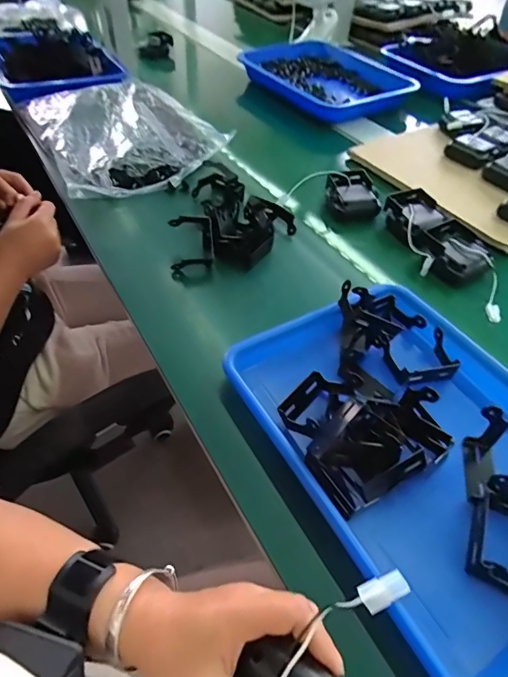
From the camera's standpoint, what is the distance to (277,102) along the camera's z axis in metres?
1.123

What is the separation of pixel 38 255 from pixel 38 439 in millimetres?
261

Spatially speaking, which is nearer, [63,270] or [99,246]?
[99,246]

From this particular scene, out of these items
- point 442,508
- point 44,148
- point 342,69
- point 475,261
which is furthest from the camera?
point 342,69

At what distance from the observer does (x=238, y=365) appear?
1.477ft

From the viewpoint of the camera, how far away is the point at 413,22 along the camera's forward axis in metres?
1.205

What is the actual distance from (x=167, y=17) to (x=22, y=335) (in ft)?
6.753

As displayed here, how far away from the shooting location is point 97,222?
0.631m

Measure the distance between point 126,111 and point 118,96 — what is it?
6.9 centimetres

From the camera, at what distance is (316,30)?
3.800ft

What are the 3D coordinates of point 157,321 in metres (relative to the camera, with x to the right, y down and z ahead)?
(-0.164, -0.029, 0.719)

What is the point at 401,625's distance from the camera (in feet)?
1.006

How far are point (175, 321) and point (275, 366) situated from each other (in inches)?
12.49

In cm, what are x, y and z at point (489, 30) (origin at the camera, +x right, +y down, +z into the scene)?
(57.4, -75.2, 106.9)

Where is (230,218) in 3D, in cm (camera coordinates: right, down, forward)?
(-3.5, -17.6, 62.8)

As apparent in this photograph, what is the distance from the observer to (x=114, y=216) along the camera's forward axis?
65.1cm

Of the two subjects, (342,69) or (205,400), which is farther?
(342,69)

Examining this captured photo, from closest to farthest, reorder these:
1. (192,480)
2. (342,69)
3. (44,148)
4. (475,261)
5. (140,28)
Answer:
1. (475,261)
2. (44,148)
3. (192,480)
4. (342,69)
5. (140,28)

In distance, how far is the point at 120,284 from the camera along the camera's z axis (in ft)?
2.117

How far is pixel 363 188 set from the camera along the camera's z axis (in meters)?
0.677

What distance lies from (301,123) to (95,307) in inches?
29.72

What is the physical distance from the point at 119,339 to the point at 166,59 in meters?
0.898

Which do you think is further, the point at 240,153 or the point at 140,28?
the point at 140,28
